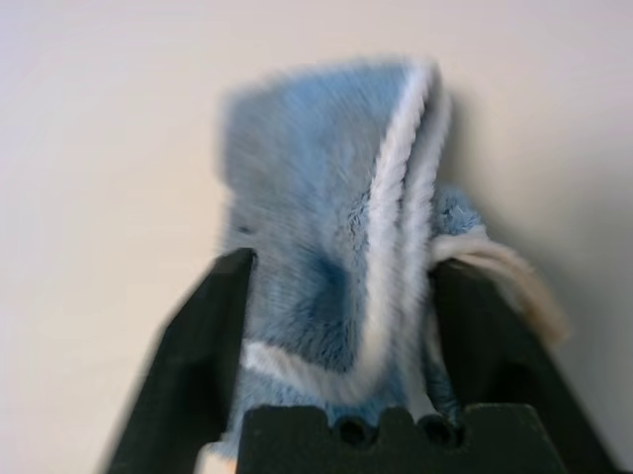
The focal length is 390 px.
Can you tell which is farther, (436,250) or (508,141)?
(508,141)

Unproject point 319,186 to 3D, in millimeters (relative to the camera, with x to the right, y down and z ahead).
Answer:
(3, -20, 154)

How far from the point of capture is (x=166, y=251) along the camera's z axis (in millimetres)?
214

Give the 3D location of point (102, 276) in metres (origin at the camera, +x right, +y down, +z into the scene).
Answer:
(-0.121, 0.023, 0.224)

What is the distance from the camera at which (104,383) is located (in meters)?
0.20

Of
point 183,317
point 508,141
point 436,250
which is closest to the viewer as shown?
point 183,317

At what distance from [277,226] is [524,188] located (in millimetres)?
109

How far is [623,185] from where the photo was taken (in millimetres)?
157

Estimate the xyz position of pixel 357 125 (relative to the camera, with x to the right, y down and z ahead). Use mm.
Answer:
(18, -42, 149)

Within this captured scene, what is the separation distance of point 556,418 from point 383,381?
5.9 cm

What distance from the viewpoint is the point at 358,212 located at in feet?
0.46

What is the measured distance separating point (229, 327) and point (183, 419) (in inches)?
0.89

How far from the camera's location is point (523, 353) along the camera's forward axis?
7.6 centimetres

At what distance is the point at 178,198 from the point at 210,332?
156 millimetres

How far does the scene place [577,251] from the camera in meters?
0.16

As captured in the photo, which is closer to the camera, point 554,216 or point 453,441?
point 453,441

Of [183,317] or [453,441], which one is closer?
[453,441]

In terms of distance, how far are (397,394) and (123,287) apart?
16.4cm

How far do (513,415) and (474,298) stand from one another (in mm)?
36

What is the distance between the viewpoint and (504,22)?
7.44 inches

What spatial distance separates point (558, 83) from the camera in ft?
0.57

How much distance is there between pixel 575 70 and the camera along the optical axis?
17.2 cm

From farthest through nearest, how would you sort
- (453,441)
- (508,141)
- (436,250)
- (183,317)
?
1. (508,141)
2. (436,250)
3. (183,317)
4. (453,441)
